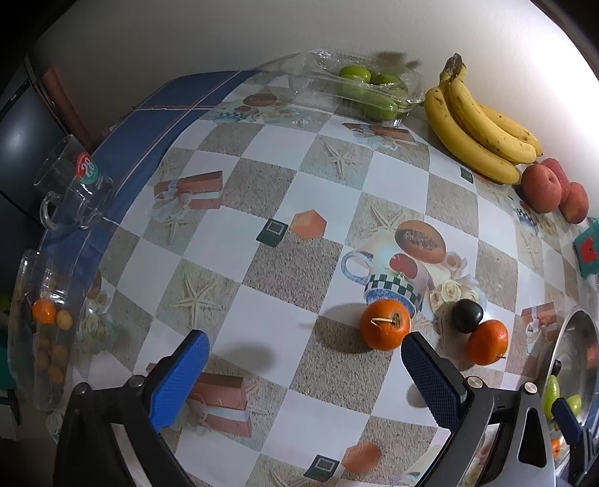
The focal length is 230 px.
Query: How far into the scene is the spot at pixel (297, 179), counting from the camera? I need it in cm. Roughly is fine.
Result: 22 centimetres
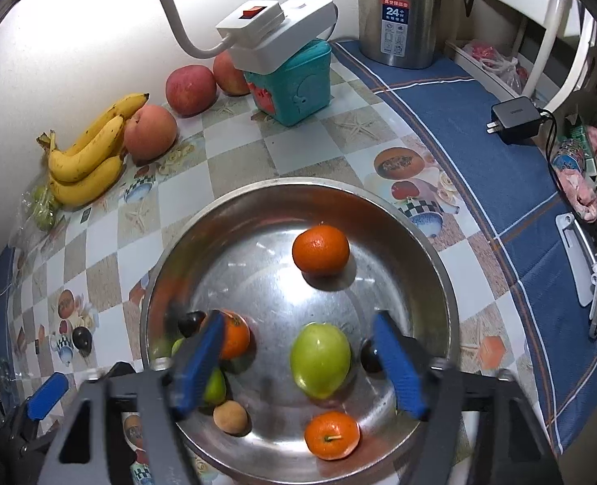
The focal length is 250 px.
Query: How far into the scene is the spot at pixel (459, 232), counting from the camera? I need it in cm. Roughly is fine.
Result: 19 centimetres
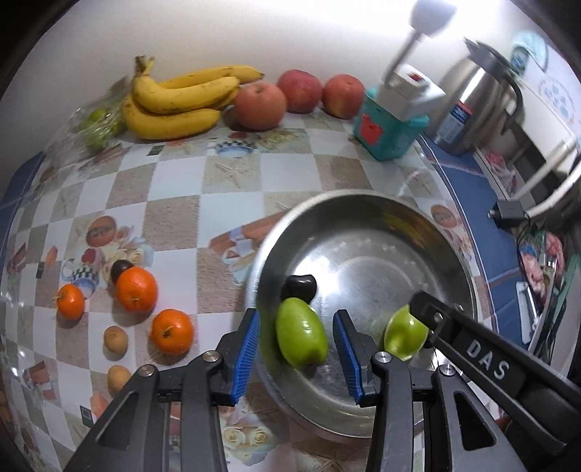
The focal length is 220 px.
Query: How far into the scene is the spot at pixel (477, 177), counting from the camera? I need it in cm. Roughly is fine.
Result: 34 centimetres
